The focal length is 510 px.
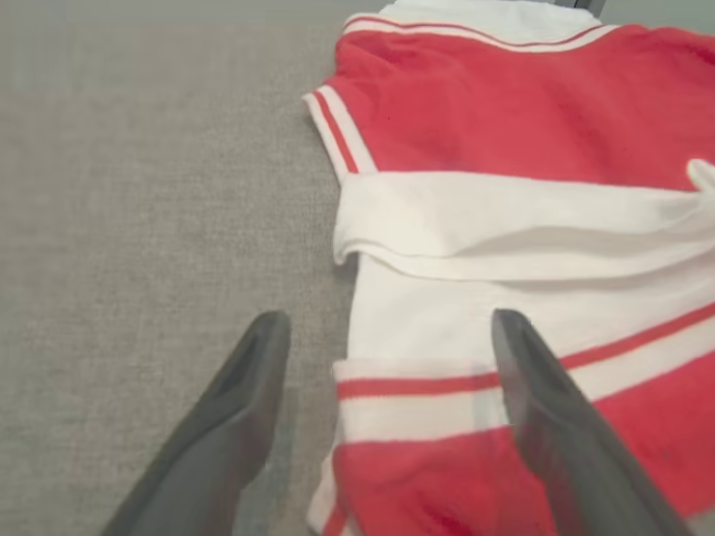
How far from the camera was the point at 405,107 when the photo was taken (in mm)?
205

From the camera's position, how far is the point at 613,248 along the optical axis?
13.9 cm

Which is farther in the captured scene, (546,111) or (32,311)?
(546,111)

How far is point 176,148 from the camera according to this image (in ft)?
0.625

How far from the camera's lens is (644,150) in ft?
0.665

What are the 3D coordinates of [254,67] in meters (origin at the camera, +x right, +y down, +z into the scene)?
(-0.046, -0.090, 0.236)

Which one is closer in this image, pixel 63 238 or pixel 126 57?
pixel 63 238

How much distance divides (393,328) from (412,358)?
11mm

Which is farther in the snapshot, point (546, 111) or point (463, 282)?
point (546, 111)

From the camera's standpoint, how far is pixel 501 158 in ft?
0.623

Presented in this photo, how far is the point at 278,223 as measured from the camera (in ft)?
0.554

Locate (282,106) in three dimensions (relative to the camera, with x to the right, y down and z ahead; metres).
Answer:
(-0.030, -0.067, 0.215)

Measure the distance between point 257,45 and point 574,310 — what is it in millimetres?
199

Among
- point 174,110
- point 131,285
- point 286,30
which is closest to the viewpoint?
point 131,285

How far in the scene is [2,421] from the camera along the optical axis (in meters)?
0.123

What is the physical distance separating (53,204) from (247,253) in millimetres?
65

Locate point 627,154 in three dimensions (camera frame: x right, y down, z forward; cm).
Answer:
(10.9, -4.6, 19.8)

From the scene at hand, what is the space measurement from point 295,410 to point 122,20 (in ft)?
0.750

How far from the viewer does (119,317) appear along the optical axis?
142 millimetres

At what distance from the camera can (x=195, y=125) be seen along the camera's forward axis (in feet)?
0.660

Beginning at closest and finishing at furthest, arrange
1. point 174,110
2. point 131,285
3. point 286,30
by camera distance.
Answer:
point 131,285
point 174,110
point 286,30

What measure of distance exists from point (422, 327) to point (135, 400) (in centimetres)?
7.4

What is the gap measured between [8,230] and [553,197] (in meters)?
0.164
